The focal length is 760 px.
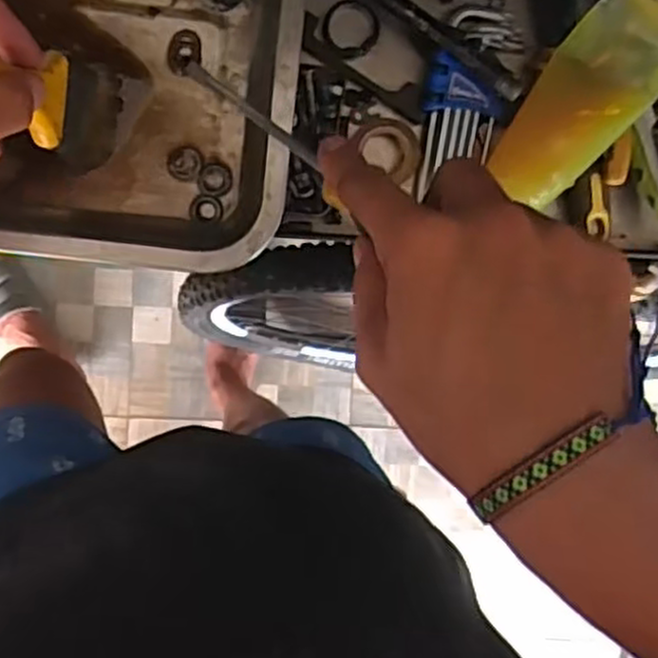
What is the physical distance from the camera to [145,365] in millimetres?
1364

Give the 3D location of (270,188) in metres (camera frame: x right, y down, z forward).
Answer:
(-0.032, -0.077, 0.406)

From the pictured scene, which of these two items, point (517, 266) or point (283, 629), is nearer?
point (517, 266)

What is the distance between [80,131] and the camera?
0.418m

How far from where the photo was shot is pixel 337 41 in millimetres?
446

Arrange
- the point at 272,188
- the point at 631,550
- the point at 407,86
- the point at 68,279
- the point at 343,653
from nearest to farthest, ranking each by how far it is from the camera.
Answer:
the point at 631,550, the point at 343,653, the point at 272,188, the point at 407,86, the point at 68,279

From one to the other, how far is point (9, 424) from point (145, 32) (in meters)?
0.383

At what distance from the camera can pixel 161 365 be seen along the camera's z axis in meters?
1.368

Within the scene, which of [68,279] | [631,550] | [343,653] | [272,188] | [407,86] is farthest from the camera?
[68,279]

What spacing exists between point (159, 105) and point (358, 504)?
25.6 centimetres

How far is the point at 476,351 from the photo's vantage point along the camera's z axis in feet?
0.796

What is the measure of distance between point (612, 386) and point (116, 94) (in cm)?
31.9

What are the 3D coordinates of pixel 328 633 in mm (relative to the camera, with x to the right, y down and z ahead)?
(-1, 125, 319)

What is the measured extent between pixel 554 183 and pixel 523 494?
253mm

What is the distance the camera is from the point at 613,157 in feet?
1.476

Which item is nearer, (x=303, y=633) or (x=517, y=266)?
(x=517, y=266)

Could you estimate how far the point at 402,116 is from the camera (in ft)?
1.505

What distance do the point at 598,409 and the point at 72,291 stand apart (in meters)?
1.201

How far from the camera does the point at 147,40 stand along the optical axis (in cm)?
42.8

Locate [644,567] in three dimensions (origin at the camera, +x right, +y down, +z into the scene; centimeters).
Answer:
(9.5, 7.2, 24.3)

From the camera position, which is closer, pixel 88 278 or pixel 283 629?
pixel 283 629

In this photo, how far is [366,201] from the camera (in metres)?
0.285

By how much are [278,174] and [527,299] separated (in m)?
0.196
